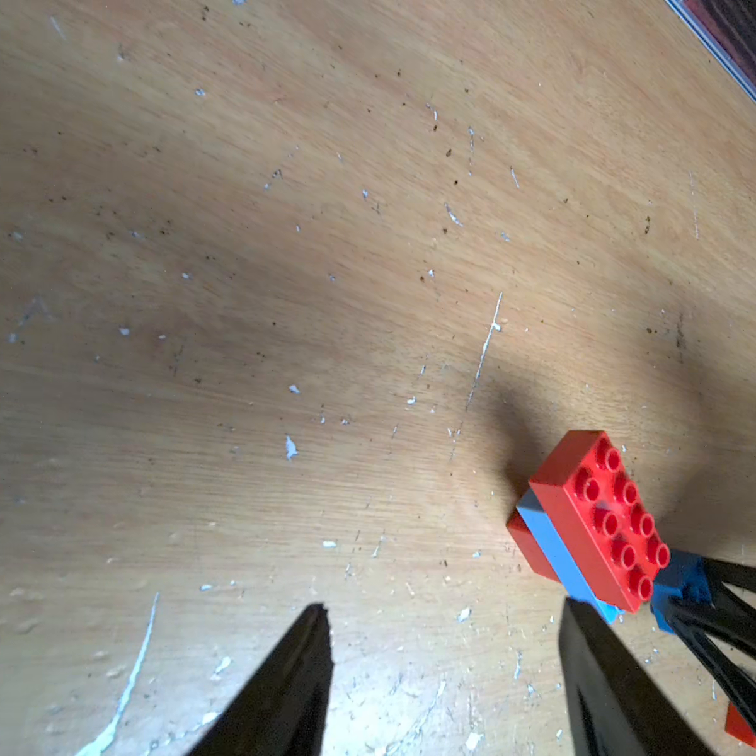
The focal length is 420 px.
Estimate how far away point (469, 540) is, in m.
0.202
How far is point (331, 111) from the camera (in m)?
0.181
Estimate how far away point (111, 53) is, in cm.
14.2
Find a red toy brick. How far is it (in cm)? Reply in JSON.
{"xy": [586, 492], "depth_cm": 15.8}
